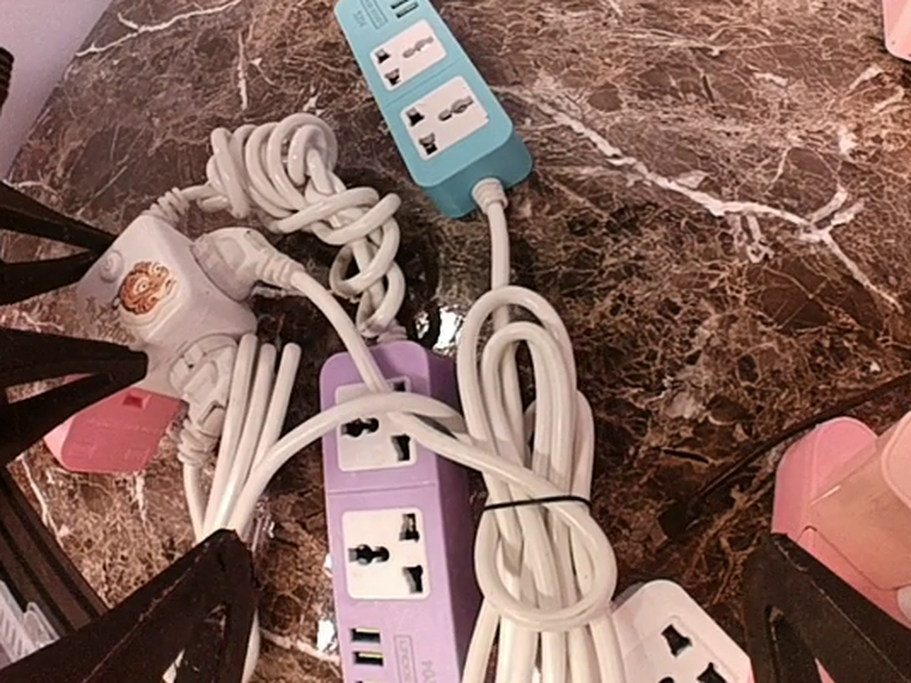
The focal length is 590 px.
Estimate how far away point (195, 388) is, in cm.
21.4
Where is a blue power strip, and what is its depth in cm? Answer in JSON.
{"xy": [456, 139], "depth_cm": 24.6}
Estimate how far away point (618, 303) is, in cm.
23.2
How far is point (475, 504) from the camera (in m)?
0.212
